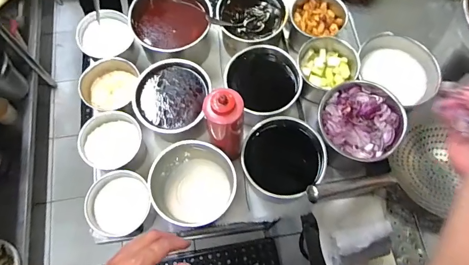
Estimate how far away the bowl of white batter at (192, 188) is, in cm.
64.7
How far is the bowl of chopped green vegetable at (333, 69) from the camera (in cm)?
74.5
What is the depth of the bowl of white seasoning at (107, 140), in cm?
71.1
